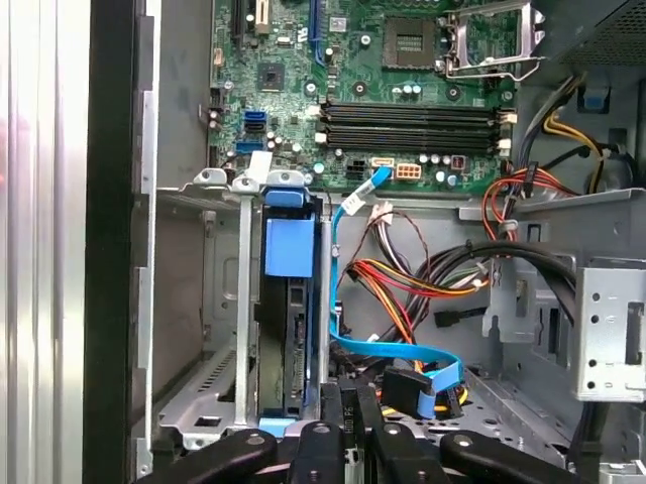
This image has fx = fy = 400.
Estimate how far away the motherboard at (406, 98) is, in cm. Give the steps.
Real size ≈ 24.1 cm
Edge pixels: (211, 98), (514, 98)
Apparent size = 514 − 211 = 303 px
Depth = focal length × real size / apparent size = 400 × 24.1 / 303 = 31.8 cm
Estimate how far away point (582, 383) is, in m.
0.179
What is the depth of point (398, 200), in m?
0.329
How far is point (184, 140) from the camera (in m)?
0.275
